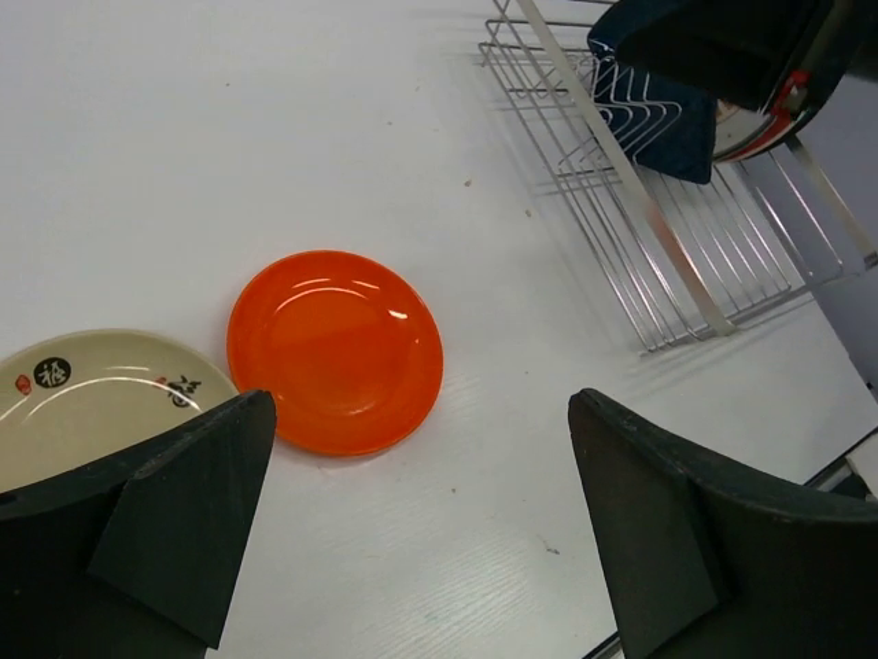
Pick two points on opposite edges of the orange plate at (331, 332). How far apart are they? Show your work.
Physical size ~ 14.7 cm
Edge pixels: (266, 269), (407, 434)
Size in pixels = sqrt((407 - 266)**2 + (434 - 269)**2) = 217 px
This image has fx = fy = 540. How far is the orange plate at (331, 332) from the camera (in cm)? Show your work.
Distance = focal length * physical size / size in pixels = 540 * 14.7 / 217 = 36.6 cm
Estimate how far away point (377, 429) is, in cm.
36.1
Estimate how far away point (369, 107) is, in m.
0.485
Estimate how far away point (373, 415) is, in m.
0.366
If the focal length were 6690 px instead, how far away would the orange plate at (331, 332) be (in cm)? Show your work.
Distance = focal length * physical size / size in pixels = 6690 * 14.7 / 217 = 453.2 cm
